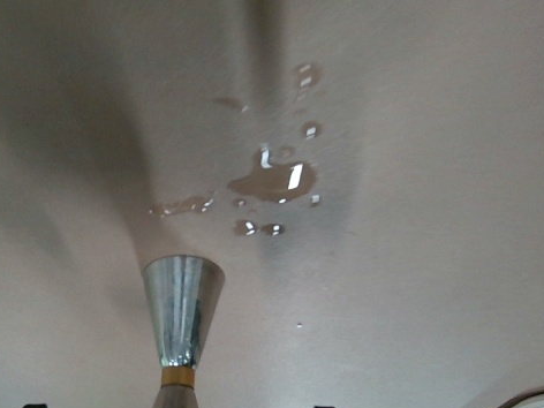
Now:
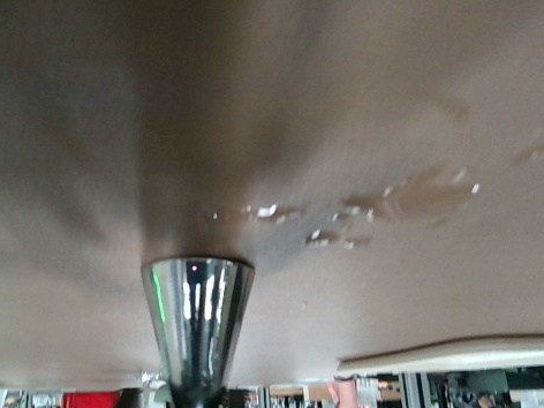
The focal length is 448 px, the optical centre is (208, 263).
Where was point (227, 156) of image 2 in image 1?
[140, 158]
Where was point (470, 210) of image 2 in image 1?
[327, 186]
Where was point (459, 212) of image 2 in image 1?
[320, 189]
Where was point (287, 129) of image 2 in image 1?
[159, 134]
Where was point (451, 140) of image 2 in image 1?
[254, 127]
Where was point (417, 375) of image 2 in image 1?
out of view
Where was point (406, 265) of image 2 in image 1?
[340, 258]
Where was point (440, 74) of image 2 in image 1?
[208, 86]
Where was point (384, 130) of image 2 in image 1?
[210, 126]
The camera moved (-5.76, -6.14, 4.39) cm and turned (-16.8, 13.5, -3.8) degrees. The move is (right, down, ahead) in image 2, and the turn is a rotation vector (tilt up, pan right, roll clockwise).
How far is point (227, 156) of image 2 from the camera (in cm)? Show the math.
Same point in image 1: (140, 158)
Lens distortion: small
Without the rotation = (140, 158) rotated by (16.8, -13.5, 3.8) degrees = (22, -19)
Parallax in x = 22 - 227 = -205 px
Pixels from centre = 22 - 208 = -186 px
Depth = (focal length * move right - pixels from centre * move ahead) / parallax = (448 * (-5.76) - (-186) * 4.39) / (-205) = (-2580.48 - (-816.54)) / (-205) = -1763.94 / (-205) = 8.6 cm
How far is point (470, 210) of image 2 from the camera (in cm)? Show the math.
Same point in image 1: (327, 186)
Lens distortion: small
Without the rotation = (327, 186) rotated by (16.8, -13.5, 3.8) degrees = (234, 50)
Parallax in x = 234 - 470 = -236 px
Pixels from centre = 234 - 208 = 26 px
Depth = (focal length * move right - pixels from centre * move ahead) / parallax = (448 * (-5.76) - 26 * 4.39) / (-236) = (-2580.48 - 114.14) / (-236) = -2694.62 / (-236) = 11.4 cm
